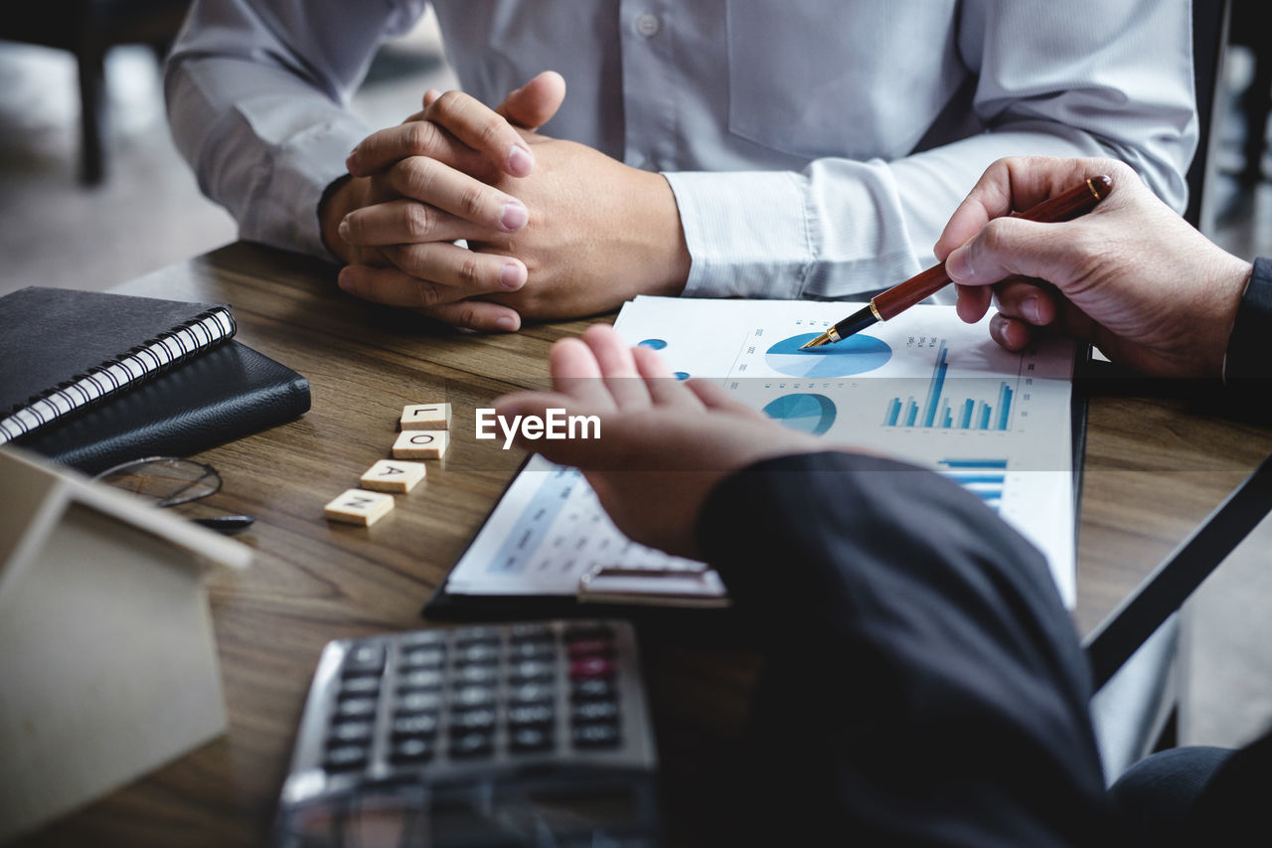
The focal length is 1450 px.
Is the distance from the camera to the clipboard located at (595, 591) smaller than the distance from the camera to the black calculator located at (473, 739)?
Nope

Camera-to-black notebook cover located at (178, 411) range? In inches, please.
24.2

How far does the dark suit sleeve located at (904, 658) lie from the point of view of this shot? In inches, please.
17.3

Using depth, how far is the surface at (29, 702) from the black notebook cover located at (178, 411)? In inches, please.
7.7

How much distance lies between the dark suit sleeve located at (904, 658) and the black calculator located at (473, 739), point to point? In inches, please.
5.3

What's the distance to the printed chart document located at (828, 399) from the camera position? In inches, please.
24.5

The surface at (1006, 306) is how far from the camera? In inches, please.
26.3

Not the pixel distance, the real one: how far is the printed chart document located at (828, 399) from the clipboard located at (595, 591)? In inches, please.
6.4

